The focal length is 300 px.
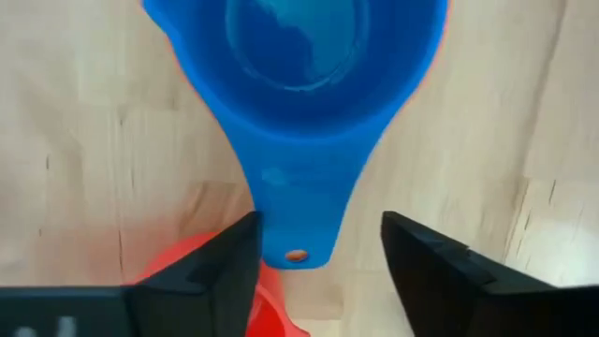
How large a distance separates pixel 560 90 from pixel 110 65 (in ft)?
0.77

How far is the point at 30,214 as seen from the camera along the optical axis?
15.3 centimetres

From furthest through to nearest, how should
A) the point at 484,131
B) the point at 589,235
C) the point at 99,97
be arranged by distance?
the point at 589,235 > the point at 484,131 > the point at 99,97

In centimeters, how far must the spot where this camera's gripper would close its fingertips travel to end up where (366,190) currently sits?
6.5

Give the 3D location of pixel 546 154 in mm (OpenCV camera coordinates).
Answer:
(143, -9, 173)

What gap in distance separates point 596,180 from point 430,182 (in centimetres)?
10.4

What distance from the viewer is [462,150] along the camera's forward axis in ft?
0.55

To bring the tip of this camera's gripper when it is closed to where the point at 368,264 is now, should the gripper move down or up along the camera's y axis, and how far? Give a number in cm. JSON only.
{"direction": "down", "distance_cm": 3.7}

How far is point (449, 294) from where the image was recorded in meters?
0.07

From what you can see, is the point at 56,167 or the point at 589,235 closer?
the point at 56,167

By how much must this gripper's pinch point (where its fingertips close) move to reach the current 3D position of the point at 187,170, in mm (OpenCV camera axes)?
(-68, -18, 47)

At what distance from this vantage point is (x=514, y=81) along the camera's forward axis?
0.533 ft

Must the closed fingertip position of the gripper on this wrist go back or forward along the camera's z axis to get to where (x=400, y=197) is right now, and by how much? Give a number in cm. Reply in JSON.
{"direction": "forward", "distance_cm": 6.1}

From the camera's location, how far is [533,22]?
157 mm

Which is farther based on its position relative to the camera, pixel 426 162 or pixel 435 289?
pixel 426 162

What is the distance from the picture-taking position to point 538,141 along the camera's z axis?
6.73 inches

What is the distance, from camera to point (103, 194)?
0.15 meters

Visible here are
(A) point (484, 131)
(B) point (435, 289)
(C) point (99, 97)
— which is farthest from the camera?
(A) point (484, 131)

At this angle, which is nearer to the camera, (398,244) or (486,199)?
(398,244)

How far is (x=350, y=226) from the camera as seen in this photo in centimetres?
17.1

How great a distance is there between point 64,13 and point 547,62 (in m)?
0.24

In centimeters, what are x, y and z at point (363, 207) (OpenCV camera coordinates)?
(3.7, 2.1, 17.0)

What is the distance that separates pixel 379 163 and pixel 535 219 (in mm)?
106

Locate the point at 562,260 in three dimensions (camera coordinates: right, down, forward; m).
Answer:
(0.167, 0.057, 0.189)

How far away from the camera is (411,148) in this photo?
0.542 feet

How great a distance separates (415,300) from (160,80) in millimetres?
142

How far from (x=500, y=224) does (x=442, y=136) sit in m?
0.07
